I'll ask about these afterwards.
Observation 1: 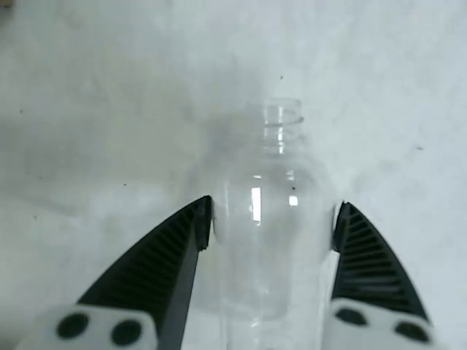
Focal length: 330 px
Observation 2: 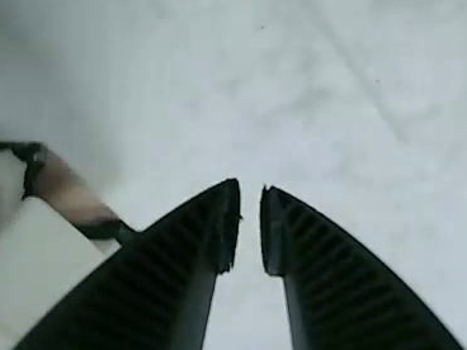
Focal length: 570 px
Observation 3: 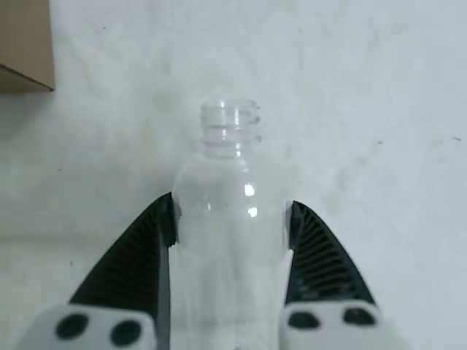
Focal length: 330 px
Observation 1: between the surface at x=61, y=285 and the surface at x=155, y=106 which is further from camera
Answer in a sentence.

Comparing how far the surface at x=61, y=285 and the surface at x=155, y=106 are from the camera, the farther is the surface at x=61, y=285.

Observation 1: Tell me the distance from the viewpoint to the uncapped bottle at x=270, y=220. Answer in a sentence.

Looking through the camera, the uncapped bottle at x=270, y=220 is about 13.7 centimetres away.

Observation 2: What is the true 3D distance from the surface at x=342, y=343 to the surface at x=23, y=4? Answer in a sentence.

A string stretched from the surface at x=342, y=343 to the surface at x=23, y=4 would measure 15.9 centimetres.

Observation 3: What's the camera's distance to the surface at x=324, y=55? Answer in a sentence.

The image puts the surface at x=324, y=55 at a depth of 16.5 centimetres.

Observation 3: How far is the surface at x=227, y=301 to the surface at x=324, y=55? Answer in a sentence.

The surface at x=227, y=301 and the surface at x=324, y=55 are 12.8 centimetres apart.

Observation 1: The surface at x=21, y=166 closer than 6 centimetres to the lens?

Nope.

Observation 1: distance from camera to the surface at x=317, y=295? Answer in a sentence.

The camera's distance to the surface at x=317, y=295 comes out to 15.2 centimetres.

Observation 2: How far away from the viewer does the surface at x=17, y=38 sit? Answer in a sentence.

The surface at x=17, y=38 is at a depth of 20.3 centimetres.

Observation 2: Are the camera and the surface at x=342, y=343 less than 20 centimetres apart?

Yep.

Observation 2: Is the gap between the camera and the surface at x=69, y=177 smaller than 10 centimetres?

Nope.

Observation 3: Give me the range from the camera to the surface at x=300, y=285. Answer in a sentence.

Seen from the camera, the surface at x=300, y=285 lies at a depth of 9.2 centimetres.

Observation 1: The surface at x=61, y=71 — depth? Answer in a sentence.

The camera depth at the surface at x=61, y=71 is 11.9 centimetres.

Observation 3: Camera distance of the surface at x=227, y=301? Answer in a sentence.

The camera is separated from the surface at x=227, y=301 by 15.0 centimetres.

